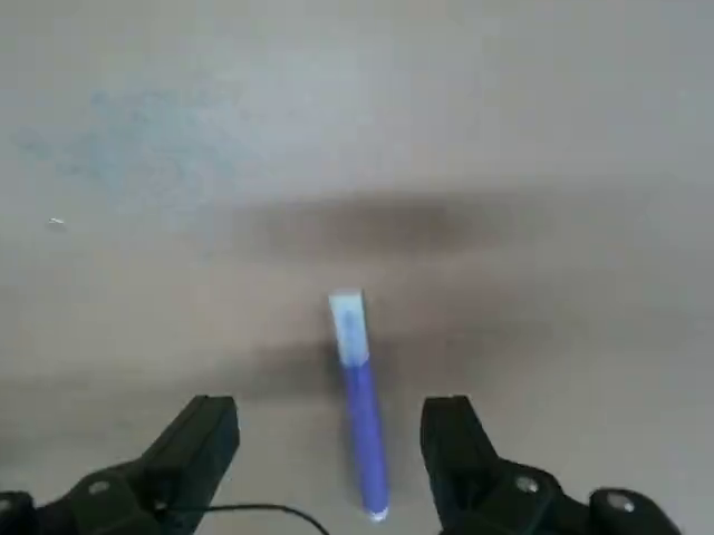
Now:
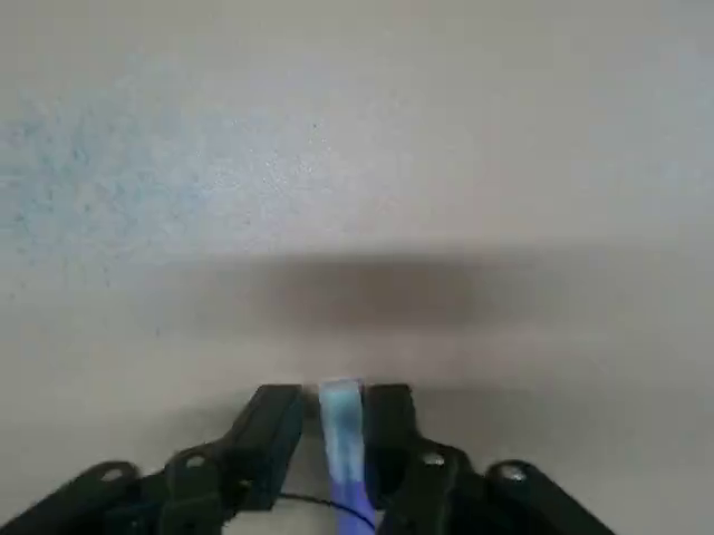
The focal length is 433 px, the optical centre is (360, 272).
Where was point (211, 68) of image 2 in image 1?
[239, 44]
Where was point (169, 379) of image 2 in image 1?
[217, 293]
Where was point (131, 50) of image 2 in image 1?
[174, 30]
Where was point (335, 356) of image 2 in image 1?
[343, 274]
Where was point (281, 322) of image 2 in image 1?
[301, 249]
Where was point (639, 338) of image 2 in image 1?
[579, 258]
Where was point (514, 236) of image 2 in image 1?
[483, 179]
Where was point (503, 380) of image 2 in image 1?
[472, 292]
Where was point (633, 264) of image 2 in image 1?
[576, 201]
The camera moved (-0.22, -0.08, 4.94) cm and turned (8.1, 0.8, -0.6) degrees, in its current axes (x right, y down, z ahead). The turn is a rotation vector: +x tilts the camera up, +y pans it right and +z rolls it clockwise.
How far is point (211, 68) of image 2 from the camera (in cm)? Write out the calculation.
Same point in image 1: (239, 44)
Lens distortion: small
With the camera's turn undone = (239, 44) rotated by (-8.1, -0.8, 0.6) degrees = (242, 115)
Disparity in y = 115 − 68 = 47 px
Pixels from centre = 115 − 272 = -157 px
Depth = (focal length × move down − pixels from centre × move ahead) / disparity = (433 × (-0.08) − (-157) × 4.94) / 47 = (-34.64 − (-775.58)) / 47 = 740.94 / 47 = 15.8 cm
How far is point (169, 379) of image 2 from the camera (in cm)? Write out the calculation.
Same point in image 1: (217, 293)
Lens distortion: small
With the camera's turn undone = (217, 293) rotated by (-8.1, -0.8, 0.6) degrees = (207, 354)
Disparity in x = 207 − 169 = 38 px
Pixels from centre = 207 − 360 = -153 px
Depth = (focal length × move right − pixels from centre × move ahead) / disparity = (433 × (-0.22) − (-153) × 4.94) / 38 = (-95.26 − (-755.82)) / 38 = 660.56 / 38 = 17.4 cm
